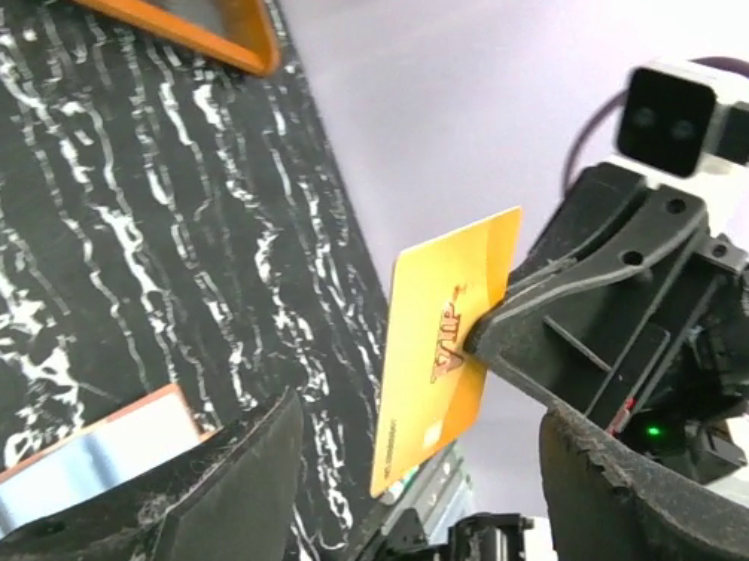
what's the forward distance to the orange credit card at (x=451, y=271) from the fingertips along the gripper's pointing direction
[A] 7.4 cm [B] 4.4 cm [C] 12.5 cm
[B]
